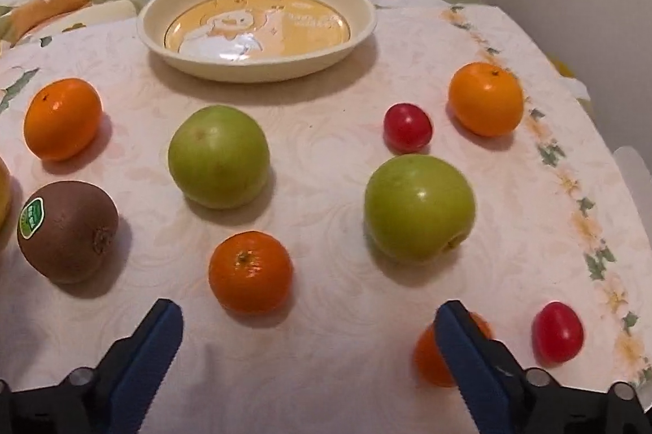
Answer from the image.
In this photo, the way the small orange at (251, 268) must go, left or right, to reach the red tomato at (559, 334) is right.
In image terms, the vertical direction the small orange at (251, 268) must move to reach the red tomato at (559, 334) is down.
